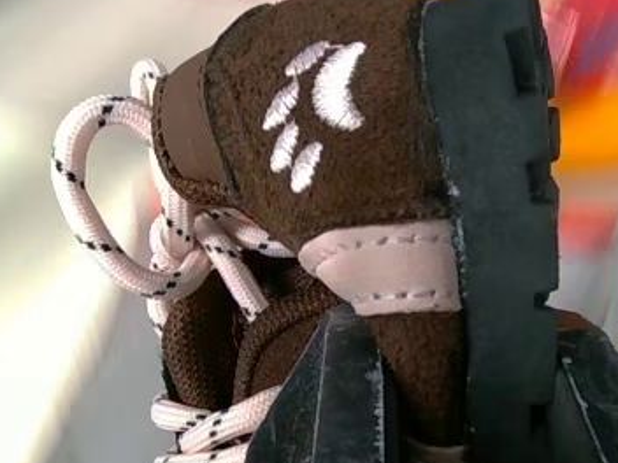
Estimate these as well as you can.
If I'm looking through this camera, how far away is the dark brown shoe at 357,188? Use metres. 0.076 metres.
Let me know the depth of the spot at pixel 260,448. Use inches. 2.6 inches.
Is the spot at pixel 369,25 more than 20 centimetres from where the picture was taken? No.
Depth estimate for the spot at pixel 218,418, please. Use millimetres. 118 millimetres.
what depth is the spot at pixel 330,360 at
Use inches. 3.0 inches.
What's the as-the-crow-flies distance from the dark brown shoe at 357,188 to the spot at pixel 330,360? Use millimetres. 19 millimetres.
